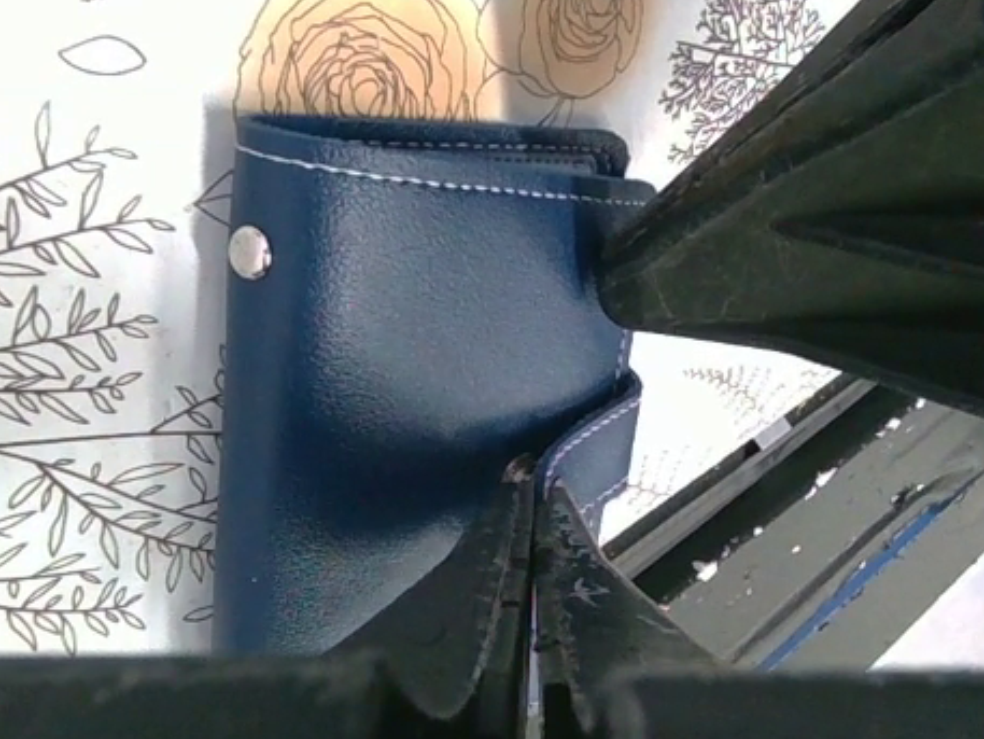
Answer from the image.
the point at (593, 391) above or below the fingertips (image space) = above
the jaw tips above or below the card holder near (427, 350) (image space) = below
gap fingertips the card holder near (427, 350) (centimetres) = 3
